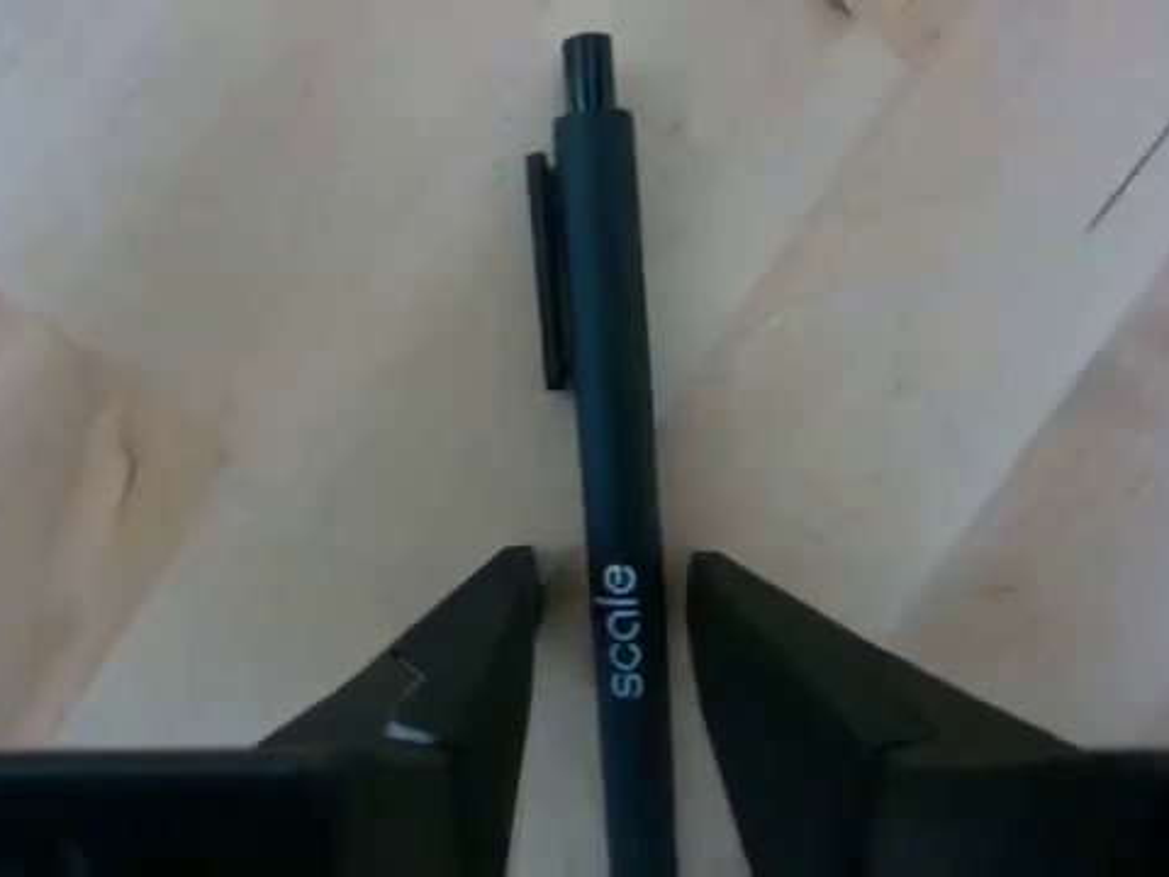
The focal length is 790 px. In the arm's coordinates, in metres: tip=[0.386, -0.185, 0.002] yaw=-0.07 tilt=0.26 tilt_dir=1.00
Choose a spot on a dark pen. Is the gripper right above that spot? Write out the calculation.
Dark pen: at (602, 439)
Where the gripper would land: (610, 584)
Error right in the image ~ -0.005 m
Error up in the image ~ 0.023 m
Image right, in the arm's axes = (cos(yaw), sin(yaw)) = (cos(-0.07), sin(-0.07)) = (0.998, -0.070)
Image up, in the arm's axes = (-sin(yaw), cos(yaw)) = (0.070, 0.998)
Move = error right * image right + error up * image up = -0.005 * (0.998, -0.070) + 0.023 * (0.070, 0.998) = (-0.003, 0.023) m
Target = tip + move = (0.386, -0.185) + (-0.003, 0.023) = (0.383, -0.162) m
Distance to move = sqrt((-0.003)**2 + 0.023**2) = 0.023 m
Lined up (within 0.02 m)? 0.023 >= 0.02, so no
